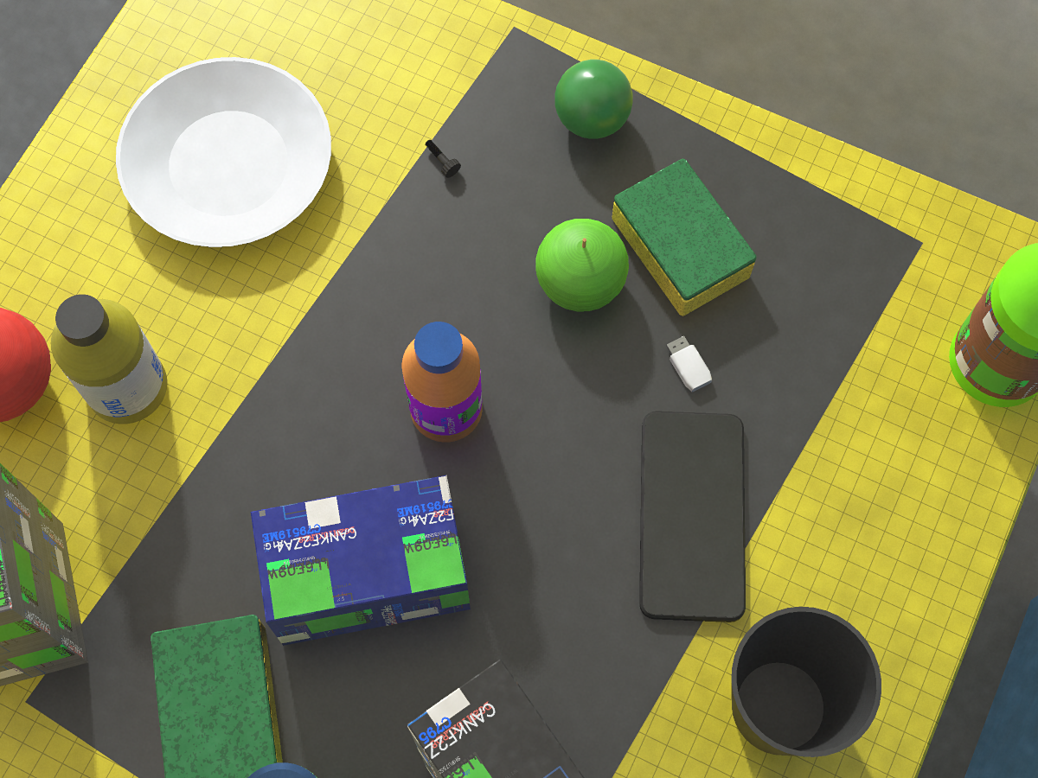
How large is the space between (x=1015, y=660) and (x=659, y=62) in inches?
31.73

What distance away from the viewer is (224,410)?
106.5 centimetres

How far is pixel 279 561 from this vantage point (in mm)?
951

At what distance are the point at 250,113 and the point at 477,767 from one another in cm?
56.0

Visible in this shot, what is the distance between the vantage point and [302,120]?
112.8 centimetres

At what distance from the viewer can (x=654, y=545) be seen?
1023mm

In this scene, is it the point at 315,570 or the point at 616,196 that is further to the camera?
the point at 616,196

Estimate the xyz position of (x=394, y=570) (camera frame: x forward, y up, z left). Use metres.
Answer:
(0.949, -0.112, 0.076)

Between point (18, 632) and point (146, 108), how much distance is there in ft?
1.364

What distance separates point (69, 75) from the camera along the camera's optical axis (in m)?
2.076

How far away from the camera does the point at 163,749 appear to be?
3.118 feet

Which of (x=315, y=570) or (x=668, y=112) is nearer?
(x=315, y=570)

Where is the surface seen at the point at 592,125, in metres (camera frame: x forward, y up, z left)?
(1.101, 0.188, -0.053)

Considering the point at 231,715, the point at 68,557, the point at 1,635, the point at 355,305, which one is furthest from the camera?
the point at 355,305

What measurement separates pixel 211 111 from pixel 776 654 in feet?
1.853

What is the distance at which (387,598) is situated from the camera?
943 mm

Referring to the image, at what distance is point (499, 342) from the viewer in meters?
1.082
